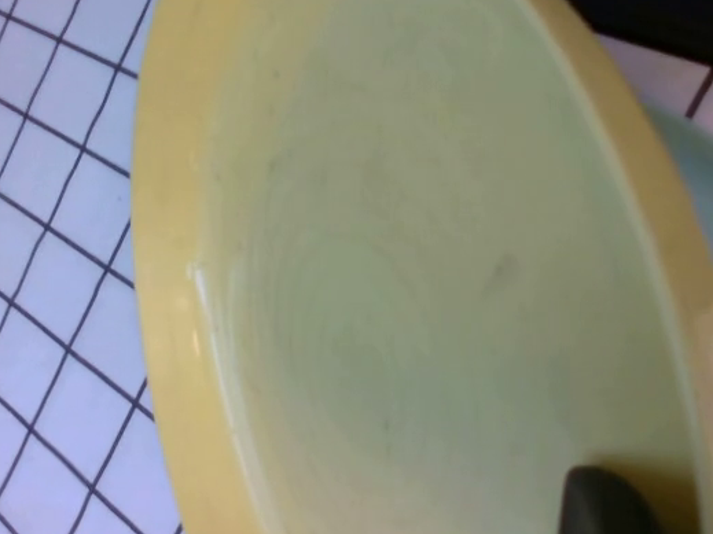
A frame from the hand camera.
what is distance of the spot at pixel column 709, row 195 to the camera
Tell me briefly. -> Somewhere near 24.8cm.
Depth reading at the spot at pixel column 30, row 301? Answer in a sentence. -> It's roughly 39.0cm from the lens.
Give the depth of the spot at pixel column 706, row 74 relative to the camera. Answer in a sentence. -> It's about 25.8cm away.
I want to know how far the spot at pixel column 631, row 67 is from the camera. Tell me briefly. -> Close to 26.9cm.
Could you estimate how far the spot at pixel column 105, row 435 is from the camera? Answer in a sentence. -> That's 35.3cm.
